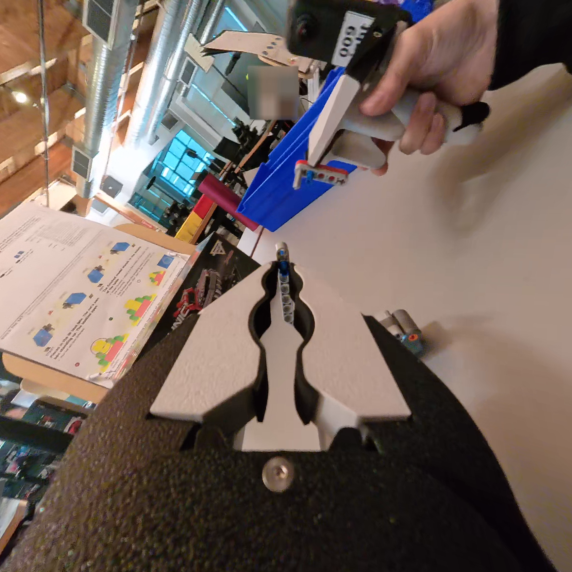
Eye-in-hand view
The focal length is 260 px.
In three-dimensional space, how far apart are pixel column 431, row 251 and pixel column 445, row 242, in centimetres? 1.3
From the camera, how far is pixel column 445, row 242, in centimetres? 24.5
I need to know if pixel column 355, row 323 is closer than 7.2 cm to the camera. No.
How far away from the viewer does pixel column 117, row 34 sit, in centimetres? 316.2
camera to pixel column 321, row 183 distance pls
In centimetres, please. 52.4
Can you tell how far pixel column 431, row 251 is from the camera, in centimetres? 25.1
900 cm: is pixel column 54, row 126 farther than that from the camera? No.
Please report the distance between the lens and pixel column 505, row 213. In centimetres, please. 21.6
